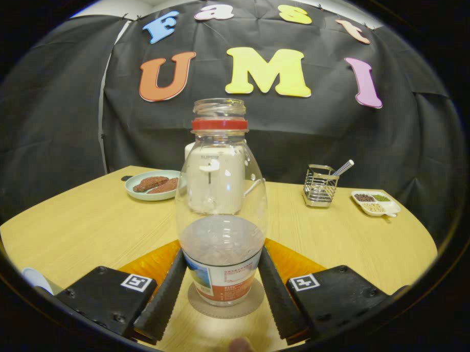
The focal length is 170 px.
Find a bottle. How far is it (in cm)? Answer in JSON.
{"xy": [222, 219], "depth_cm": 9.1}
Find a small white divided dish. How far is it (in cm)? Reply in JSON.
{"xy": [133, 181], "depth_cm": 50.7}
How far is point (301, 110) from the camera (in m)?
0.53
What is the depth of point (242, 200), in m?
0.09
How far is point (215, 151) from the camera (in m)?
0.09
